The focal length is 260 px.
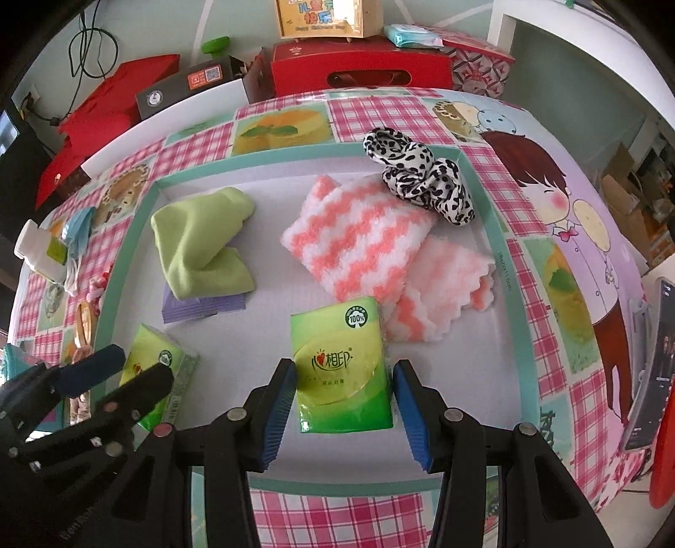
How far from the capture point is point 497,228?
0.15 meters

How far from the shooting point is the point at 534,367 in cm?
10.9

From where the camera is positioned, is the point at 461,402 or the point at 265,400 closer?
the point at 265,400

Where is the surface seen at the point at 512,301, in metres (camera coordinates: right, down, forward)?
(0.105, 0.003, 0.135)

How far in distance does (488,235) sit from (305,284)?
0.430 ft

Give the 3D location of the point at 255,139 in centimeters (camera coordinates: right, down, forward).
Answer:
(-9.8, -17.8, 24.1)

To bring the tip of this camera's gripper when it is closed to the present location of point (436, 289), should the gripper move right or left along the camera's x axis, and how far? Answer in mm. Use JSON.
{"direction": "right", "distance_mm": 54}

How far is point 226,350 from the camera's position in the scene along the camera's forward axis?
0.498 feet

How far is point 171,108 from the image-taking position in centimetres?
27.5

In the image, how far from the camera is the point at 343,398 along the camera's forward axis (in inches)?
4.32

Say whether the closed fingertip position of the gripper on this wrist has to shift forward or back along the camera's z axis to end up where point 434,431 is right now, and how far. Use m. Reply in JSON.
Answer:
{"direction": "back", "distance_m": 0.060}

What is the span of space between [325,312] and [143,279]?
17.4cm

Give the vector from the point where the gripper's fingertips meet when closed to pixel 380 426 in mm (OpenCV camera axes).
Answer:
(16, 21, -25)

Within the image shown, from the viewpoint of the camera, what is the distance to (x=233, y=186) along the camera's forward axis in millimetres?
209

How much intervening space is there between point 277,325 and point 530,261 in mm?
196

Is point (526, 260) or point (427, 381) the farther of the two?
point (526, 260)

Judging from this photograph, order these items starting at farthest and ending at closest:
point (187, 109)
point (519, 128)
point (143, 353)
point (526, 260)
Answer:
point (187, 109)
point (519, 128)
point (526, 260)
point (143, 353)

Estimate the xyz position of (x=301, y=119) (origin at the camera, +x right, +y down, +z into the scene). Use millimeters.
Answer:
(-48, -209, 250)

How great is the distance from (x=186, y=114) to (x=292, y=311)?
415 mm

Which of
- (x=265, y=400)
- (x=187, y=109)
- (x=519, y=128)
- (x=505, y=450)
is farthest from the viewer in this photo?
(x=187, y=109)

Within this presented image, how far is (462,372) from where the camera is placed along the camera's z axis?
5.46 inches

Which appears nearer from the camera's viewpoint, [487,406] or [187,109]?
[487,406]

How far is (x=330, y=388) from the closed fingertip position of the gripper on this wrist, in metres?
0.02

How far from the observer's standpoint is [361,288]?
13.6 centimetres

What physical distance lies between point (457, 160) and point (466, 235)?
0.248 ft

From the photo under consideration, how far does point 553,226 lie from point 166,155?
0.46 metres

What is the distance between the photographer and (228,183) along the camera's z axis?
0.677ft
